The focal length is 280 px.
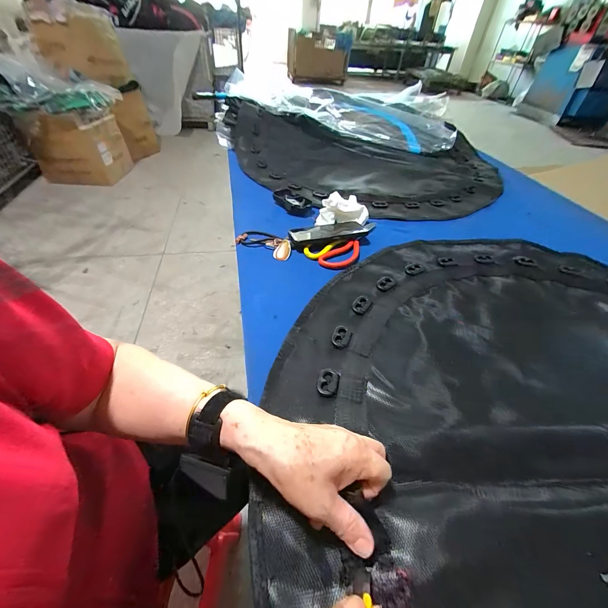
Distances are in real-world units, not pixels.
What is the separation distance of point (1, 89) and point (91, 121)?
416 mm

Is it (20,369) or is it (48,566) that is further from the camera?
(20,369)

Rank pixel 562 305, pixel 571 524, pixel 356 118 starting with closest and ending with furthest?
pixel 571 524 → pixel 562 305 → pixel 356 118

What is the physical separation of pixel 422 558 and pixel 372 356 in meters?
0.216

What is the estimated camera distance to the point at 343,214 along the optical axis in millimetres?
653

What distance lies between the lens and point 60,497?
0.188 meters

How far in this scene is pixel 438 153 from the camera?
3.358ft

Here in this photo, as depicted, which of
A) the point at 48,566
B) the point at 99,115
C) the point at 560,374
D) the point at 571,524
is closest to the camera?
the point at 48,566

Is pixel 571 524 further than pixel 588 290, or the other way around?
pixel 588 290

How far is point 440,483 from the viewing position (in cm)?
29.8

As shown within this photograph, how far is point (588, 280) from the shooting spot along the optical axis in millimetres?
577

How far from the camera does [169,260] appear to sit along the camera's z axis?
1665 mm

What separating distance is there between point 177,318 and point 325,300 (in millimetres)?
1074

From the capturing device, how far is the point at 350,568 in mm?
252

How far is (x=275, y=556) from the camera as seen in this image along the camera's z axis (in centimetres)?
25.5

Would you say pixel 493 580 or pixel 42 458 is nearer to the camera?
pixel 42 458

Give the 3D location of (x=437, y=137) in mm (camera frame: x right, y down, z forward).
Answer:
(516, -641, 1091)

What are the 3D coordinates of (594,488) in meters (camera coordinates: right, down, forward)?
(0.313, 0.198, 0.305)

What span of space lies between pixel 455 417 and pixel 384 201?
585mm

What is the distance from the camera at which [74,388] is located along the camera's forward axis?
0.864 ft

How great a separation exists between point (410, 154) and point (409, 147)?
3.6 centimetres

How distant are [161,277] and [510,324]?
159.3 cm

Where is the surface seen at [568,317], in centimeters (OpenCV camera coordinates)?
(46.8, 2.4, 50.1)
